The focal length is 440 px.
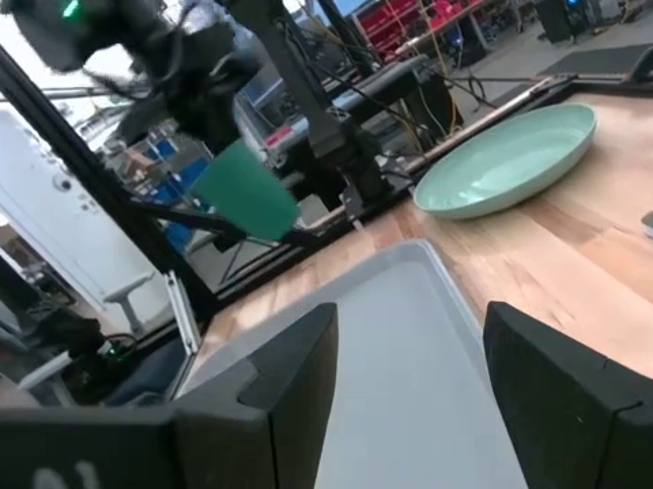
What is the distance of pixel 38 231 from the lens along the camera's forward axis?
12.291ft

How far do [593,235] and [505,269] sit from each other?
0.085 meters

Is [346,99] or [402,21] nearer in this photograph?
[346,99]

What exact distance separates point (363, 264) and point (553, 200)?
0.244 m

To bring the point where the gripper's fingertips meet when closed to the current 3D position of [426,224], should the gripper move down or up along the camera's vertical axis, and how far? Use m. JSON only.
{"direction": "up", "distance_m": 0.047}

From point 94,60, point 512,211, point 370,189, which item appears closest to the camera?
point 94,60

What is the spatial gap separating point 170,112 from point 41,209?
397.8 centimetres

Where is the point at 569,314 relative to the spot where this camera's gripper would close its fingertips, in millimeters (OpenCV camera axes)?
(165, 35, 208)

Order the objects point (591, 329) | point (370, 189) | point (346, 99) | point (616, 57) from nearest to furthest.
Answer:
point (591, 329) → point (370, 189) → point (346, 99) → point (616, 57)

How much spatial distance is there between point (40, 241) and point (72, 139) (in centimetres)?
358.7

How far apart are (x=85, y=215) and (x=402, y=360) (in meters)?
4.212

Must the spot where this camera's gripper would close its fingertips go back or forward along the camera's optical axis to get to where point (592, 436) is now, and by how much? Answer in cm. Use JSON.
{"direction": "back", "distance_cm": 4.9}

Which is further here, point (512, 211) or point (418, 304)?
point (512, 211)

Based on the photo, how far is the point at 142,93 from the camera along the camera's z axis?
0.471 m

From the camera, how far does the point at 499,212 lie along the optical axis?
0.510 m

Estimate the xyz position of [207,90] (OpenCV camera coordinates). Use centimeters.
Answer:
(-12.4, -16.4, 47.6)

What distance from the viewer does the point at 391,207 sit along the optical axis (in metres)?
0.752

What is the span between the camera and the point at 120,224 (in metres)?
0.759

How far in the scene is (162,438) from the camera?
0.115 feet

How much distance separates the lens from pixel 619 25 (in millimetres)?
3813

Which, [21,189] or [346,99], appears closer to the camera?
[346,99]

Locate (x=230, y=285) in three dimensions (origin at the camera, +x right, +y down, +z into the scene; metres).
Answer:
(-0.184, 0.081, 0.875)

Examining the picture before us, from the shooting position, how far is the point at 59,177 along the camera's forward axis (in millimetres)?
3937

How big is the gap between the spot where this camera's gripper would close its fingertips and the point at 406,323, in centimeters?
33.8

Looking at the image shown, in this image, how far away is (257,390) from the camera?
6.4 cm

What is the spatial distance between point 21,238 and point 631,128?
4.478 m

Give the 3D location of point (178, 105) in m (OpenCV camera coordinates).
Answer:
(-0.153, -0.146, 0.473)
